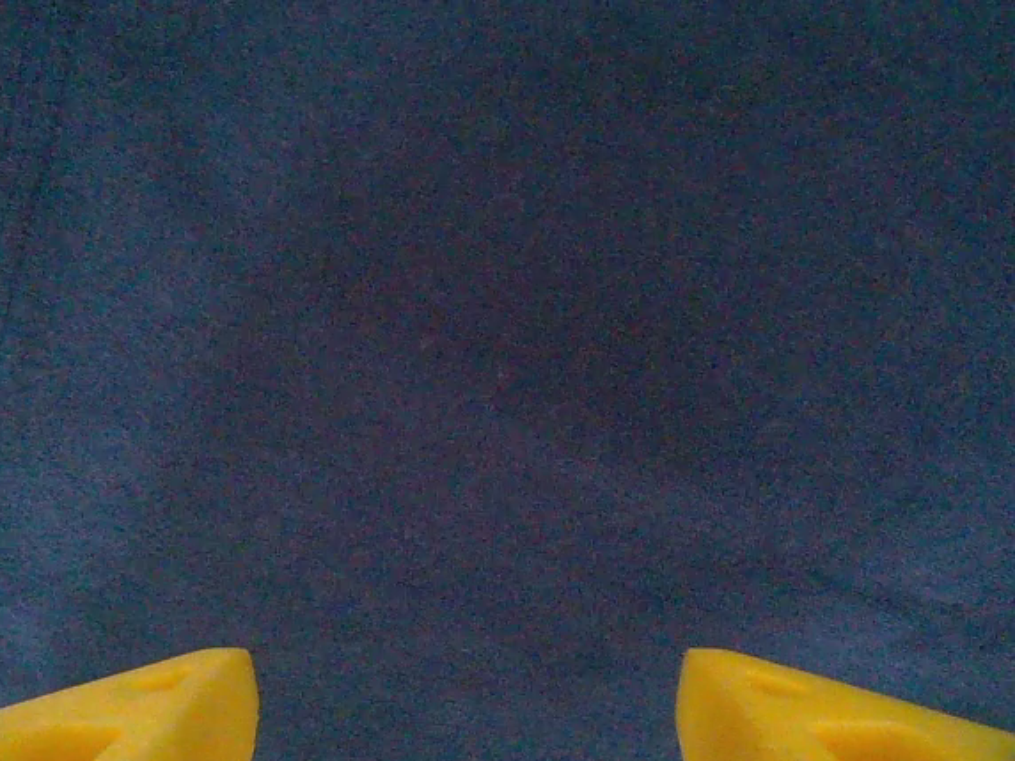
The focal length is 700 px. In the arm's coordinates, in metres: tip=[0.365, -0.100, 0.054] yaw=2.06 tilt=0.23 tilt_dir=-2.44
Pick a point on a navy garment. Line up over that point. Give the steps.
Navy garment: at (469, 364)
Where the gripper would land: (475, 572)
Error right in the image ~ -0.001 m
Error up in the image ~ 0.039 m
Image right, in the arm's axes = (cos(yaw), sin(yaw)) = (cos(2.06), sin(2.06)) = (-0.470, 0.883)
Image up, in the arm's axes = (-sin(yaw), cos(yaw)) = (-0.883, -0.470)
Move = error right * image right + error up * image up = -0.001 * (-0.470, 0.883) + 0.039 * (-0.883, -0.470) = (-0.034, -0.019) m
Goal = tip + move = (0.365, -0.100) + (-0.034, -0.019) = (0.331, -0.119) m
Distance to move = sqrt((-0.034)**2 + (-0.019)**2) = 0.039 m
Lined up already (within 0.02 m)? 0.039 >= 0.02, so no
